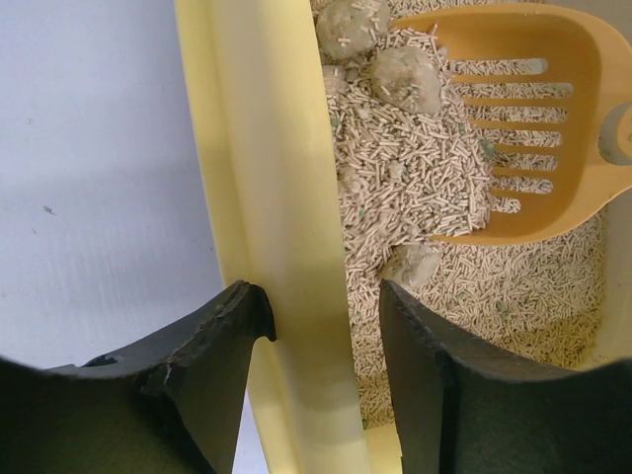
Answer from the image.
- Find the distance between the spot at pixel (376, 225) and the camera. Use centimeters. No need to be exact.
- It's about 21 centimeters away.
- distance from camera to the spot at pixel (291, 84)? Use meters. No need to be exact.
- Approximately 0.11 meters.
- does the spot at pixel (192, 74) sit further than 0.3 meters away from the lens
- No
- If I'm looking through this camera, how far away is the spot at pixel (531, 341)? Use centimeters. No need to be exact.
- Approximately 26 centimeters.
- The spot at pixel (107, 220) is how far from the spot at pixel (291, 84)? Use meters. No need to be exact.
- About 0.16 meters, straight-line.
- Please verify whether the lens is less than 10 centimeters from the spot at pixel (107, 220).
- No
